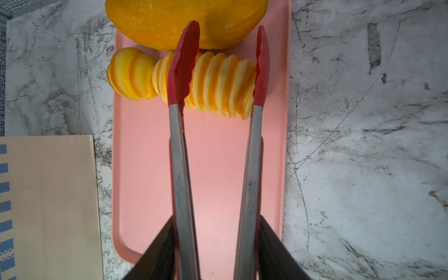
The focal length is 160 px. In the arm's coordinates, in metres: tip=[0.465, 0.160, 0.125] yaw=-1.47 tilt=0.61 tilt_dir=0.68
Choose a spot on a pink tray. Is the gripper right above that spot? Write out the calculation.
Pink tray: at (213, 157)
Where the gripper would land: (247, 180)
Gap right in the image ≈ -0.046 m
Gap up in the image ≈ 0.025 m
Image right, in the arm's axes = (cos(yaw), sin(yaw)) = (cos(-1.47), sin(-1.47)) = (0.101, -0.995)
Image up, in the arm's axes = (-sin(yaw), cos(yaw)) = (0.995, 0.101)
Move = gap right × image right + gap up × image up = -0.046 × (0.101, -0.995) + 0.025 × (0.995, 0.101) = (0.020, 0.048) m
Target = tip + move = (0.465, 0.160) + (0.020, 0.048) = (0.485, 0.208) m
Length of the move = √(0.020² + 0.048²) = 0.052 m
Lined up (within 0.02 m)? 0.052 ≥ 0.02, so no
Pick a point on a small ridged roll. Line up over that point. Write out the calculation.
Small ridged roll: at (129, 75)
Where the gripper would land: (247, 180)
Gap right in the image ≈ -0.148 m
Gap up in the image ≈ 0.129 m
Image right, in the arm's axes = (cos(yaw), sin(yaw)) = (cos(-1.47), sin(-1.47)) = (0.101, -0.995)
Image up, in the arm's axes = (-sin(yaw), cos(yaw)) = (0.995, 0.101)
Move = gap right × image right + gap up × image up = -0.148 × (0.101, -0.995) + 0.129 × (0.995, 0.101) = (0.113, 0.160) m
Target = tip + move = (0.465, 0.160) + (0.113, 0.160) = (0.578, 0.320) m
Length of the move = √(0.113² + 0.160²) = 0.196 m
Lined up before moving (within 0.02 m)? 0.196 ≥ 0.02, so no
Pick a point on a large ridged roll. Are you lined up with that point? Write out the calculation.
Large ridged roll: at (218, 82)
Where the gripper would land: (247, 180)
Gap right in the image ≈ -0.022 m
Gap up in the image ≈ 0.104 m
Image right, in the arm's axes = (cos(yaw), sin(yaw)) = (cos(-1.47), sin(-1.47)) = (0.101, -0.995)
Image up, in the arm's axes = (-sin(yaw), cos(yaw)) = (0.995, 0.101)
Move = gap right × image right + gap up × image up = -0.022 × (0.101, -0.995) + 0.104 × (0.995, 0.101) = (0.101, 0.032) m
Target = tip + move = (0.465, 0.160) + (0.101, 0.032) = (0.566, 0.192) m
Length of the move = √(0.101² + 0.032²) = 0.106 m
Lined up (within 0.02 m)? 0.106 ≥ 0.02, so no
